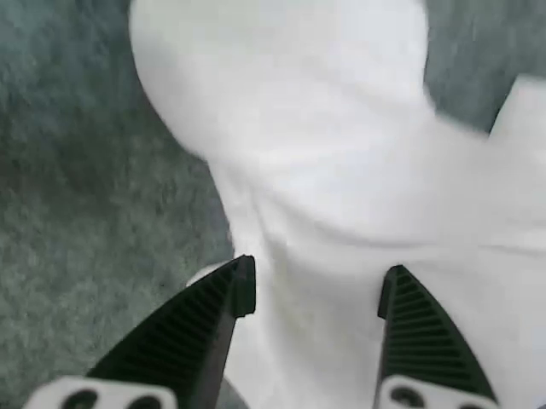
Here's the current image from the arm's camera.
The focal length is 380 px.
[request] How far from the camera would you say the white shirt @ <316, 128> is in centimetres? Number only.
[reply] 16.5
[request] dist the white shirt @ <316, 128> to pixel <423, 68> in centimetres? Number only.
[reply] 5.0
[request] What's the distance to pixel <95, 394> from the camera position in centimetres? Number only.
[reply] 7.2
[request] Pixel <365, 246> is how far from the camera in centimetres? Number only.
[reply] 18.0
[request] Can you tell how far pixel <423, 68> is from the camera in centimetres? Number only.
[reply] 16.0
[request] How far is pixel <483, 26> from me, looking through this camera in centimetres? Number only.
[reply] 15.6
